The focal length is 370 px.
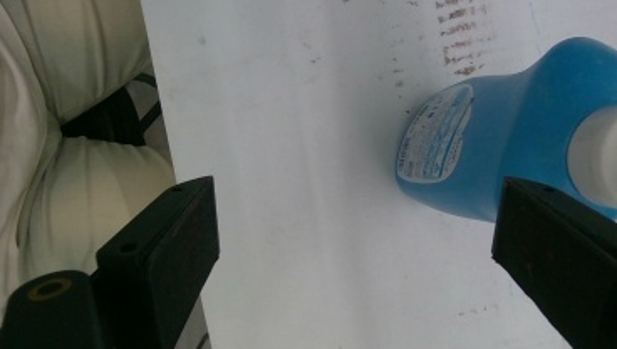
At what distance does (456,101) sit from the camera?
0.20 m

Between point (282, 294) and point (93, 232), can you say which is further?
point (93, 232)

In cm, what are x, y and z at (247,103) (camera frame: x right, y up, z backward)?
(-4.7, 5.5, -28.4)

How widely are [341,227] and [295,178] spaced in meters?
0.05

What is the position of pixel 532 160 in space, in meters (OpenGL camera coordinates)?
(0.077, 0.005, -0.121)

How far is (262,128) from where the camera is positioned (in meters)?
0.28

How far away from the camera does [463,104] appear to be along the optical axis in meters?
0.19

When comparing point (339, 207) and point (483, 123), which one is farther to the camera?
point (339, 207)

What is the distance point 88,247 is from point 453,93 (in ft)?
1.29

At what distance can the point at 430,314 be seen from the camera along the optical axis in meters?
0.29

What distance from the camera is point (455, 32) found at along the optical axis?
11.14 inches

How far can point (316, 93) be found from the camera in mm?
284

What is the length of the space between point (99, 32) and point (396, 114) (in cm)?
34.6

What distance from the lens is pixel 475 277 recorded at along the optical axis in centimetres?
29.3

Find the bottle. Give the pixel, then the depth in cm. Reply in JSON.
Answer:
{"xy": [503, 140], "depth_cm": 13.4}

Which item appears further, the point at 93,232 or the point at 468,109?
the point at 93,232

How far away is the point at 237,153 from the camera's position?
0.939 ft

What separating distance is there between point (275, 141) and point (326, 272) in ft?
0.37
